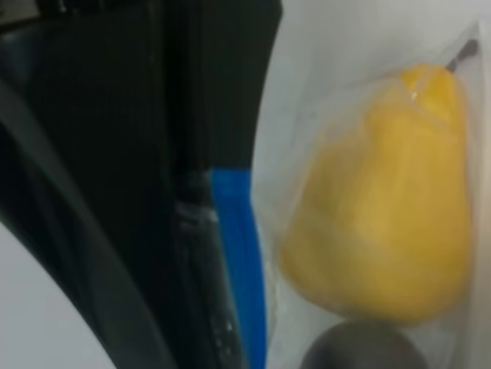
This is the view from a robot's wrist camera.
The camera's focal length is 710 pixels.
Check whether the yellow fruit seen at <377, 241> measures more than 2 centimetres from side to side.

yes

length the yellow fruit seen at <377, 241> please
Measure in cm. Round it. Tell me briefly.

Around 8 centimetres long.

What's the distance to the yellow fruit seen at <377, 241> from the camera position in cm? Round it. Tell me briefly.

Roughly 22 centimetres.

